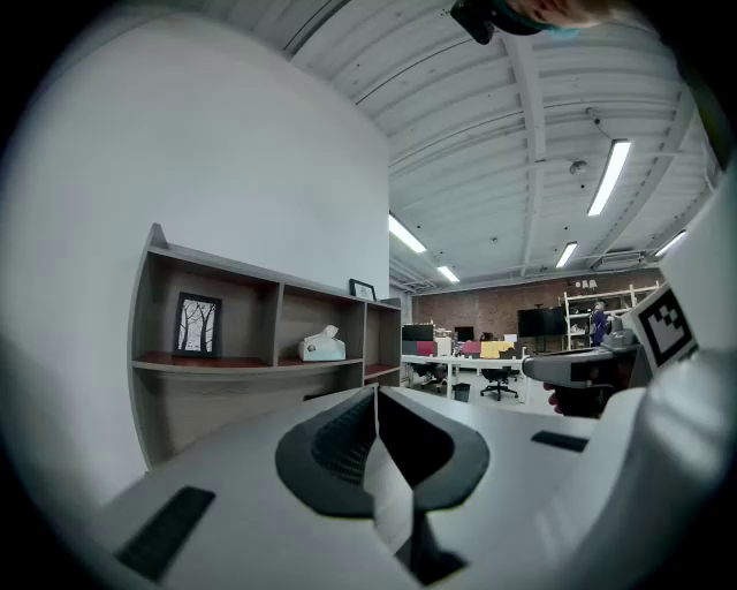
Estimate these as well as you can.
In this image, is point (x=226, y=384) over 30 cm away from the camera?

yes

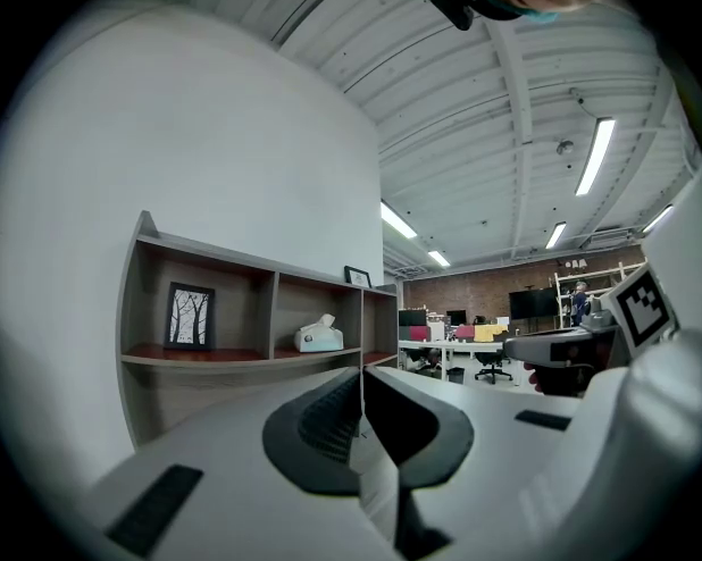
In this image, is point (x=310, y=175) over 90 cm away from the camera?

no

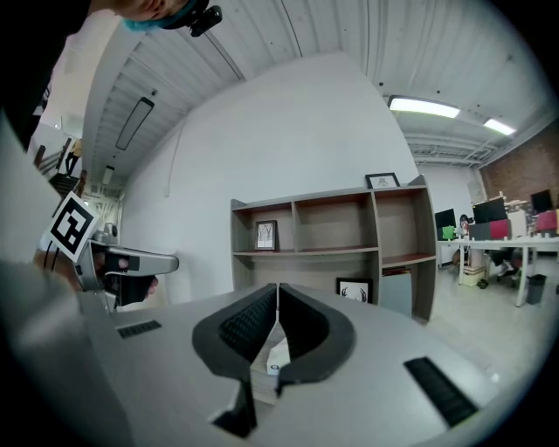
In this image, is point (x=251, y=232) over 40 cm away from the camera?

yes

